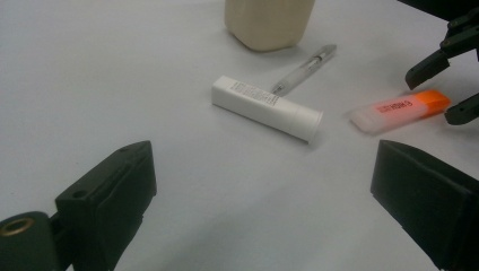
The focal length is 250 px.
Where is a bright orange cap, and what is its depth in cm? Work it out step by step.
Location: (432, 97)
Endpoints: (427, 90), (440, 111)
Apparent span = √((440 - 427)² + (111 - 90)²) = 25 px
Real span ≈ 2.4 cm
Depth = focal length · real span / apparent span = 250 · 2.4 / 25 = 24.0 cm
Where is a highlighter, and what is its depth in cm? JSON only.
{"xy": [383, 115], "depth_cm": 21.4}
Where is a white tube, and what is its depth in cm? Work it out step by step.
Location: (236, 96)
Endpoints: (213, 88), (316, 128)
Apparent span = √((316 - 213)² + (128 - 88)²) = 110 px
Real span ≈ 8.6 cm
Depth = focal length · real span / apparent span = 250 · 8.6 / 110 = 19.5 cm
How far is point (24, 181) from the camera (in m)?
0.14
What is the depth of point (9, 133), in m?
0.16
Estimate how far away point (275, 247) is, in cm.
13.6
